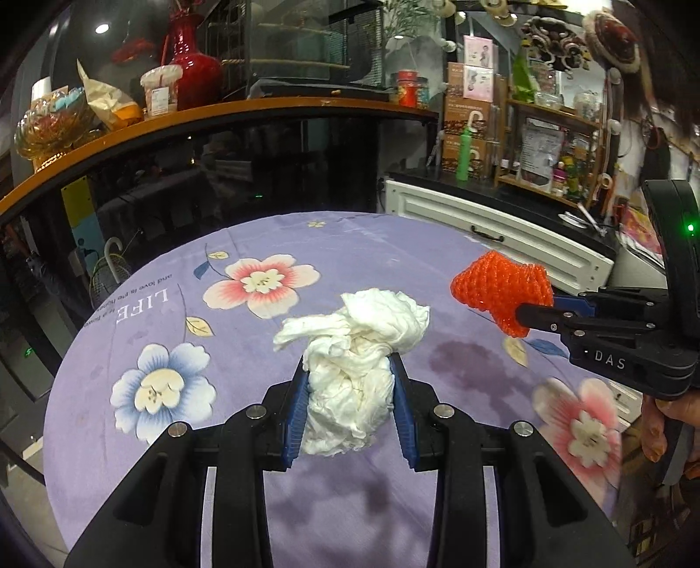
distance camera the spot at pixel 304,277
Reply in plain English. In camera coordinates, the spot at pixel 304,277 has a depth of 378 mm.
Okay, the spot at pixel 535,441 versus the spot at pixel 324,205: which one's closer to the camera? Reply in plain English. Of the spot at pixel 324,205 and the spot at pixel 535,441, the one nearer the lens is the spot at pixel 535,441.
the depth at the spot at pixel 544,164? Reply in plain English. From the lens, the spot at pixel 544,164 is about 630 mm away.
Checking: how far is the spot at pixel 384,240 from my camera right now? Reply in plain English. In camera coordinates, the spot at pixel 384,240 has a depth of 469 mm.
